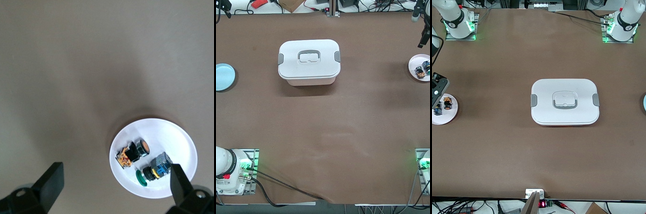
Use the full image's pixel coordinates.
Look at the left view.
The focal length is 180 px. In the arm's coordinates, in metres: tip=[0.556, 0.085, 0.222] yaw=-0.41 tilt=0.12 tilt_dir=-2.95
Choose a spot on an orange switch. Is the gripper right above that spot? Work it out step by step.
Orange switch: at (133, 153)
Spot straight below the gripper: (135, 110)
Error right in the picture ≈ -0.002 m
Error up in the picture ≈ -0.083 m
Picture right, in the arm's axes = (cos(yaw), sin(yaw)) = (cos(-0.41), sin(-0.41)) = (0.917, -0.399)
Picture up, in the arm's axes = (-sin(yaw), cos(yaw)) = (0.399, 0.917)
Move = error right * picture right + error up * picture up = -0.002 * (0.917, -0.399) + (-0.083) * (0.399, 0.917) = (-0.035, -0.075) m
Goal = tip + move = (0.556, 0.085) + (-0.035, -0.075) = (0.521, 0.010) m
Distance to move = sqrt((-0.035)^2 + (-0.075)^2) = 0.083 m
Lined up (within 0.02 m)? 0.083 >= 0.02, so no
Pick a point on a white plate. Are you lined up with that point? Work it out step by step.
White plate: at (177, 138)
Spot straight below the gripper: (135, 110)
Error right in the picture ≈ 0.087 m
Error up in the picture ≈ -0.059 m
Picture right, in the arm's axes = (cos(yaw), sin(yaw)) = (cos(-0.41), sin(-0.41)) = (0.917, -0.399)
Picture up, in the arm's axes = (-sin(yaw), cos(yaw)) = (0.399, 0.917)
Move = error right * picture right + error up * picture up = 0.087 * (0.917, -0.399) + (-0.059) * (0.399, 0.917) = (0.056, -0.089) m
Goal = tip + move = (0.556, 0.085) + (0.056, -0.089) = (0.612, -0.004) m
Distance to move = sqrt(0.056^2 + (-0.089)^2) = 0.105 m
Lined up (within 0.02 m)? 0.105 >= 0.02, so no
